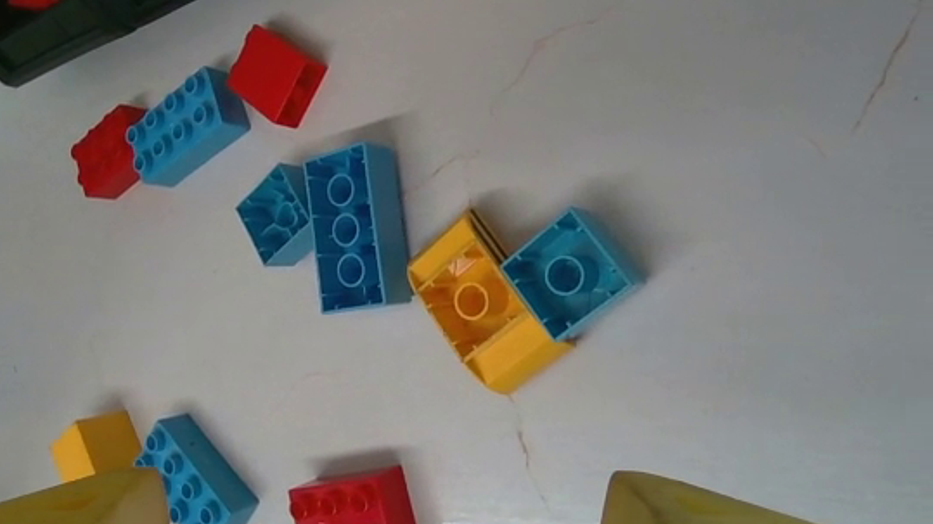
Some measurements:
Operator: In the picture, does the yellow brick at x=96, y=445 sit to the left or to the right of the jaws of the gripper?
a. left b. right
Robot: a.
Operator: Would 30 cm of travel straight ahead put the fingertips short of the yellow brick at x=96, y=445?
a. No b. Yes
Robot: a.
